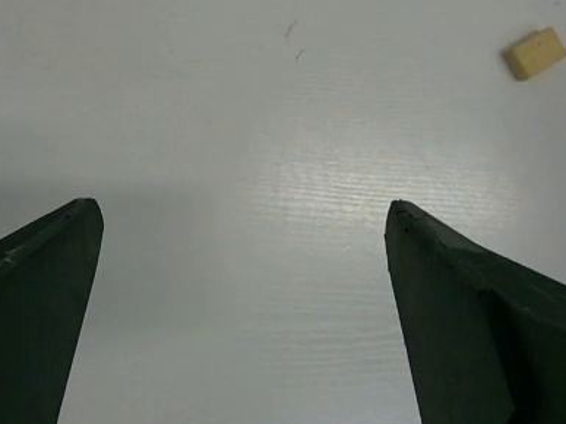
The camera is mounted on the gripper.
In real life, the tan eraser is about 36 mm long.
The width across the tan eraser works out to 24 mm.
